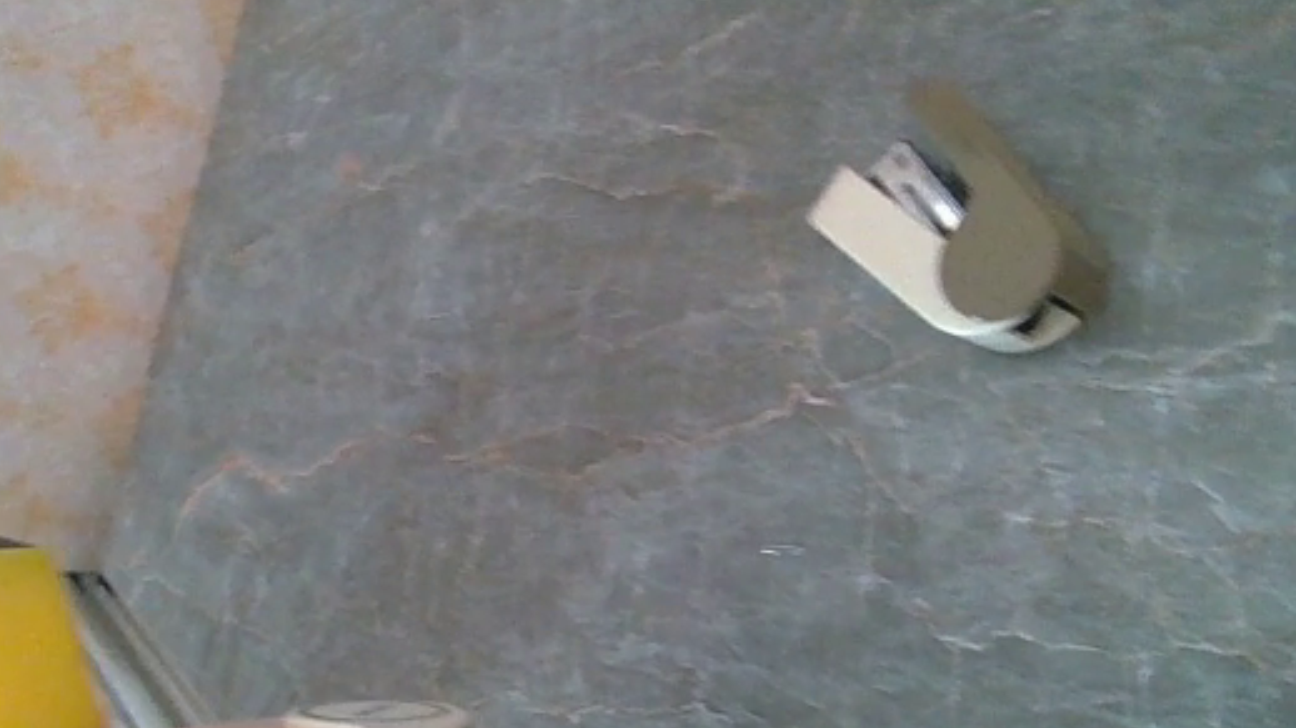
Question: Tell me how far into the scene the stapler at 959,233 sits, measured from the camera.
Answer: 20.7 centimetres

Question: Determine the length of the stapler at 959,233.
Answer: 5.8 centimetres

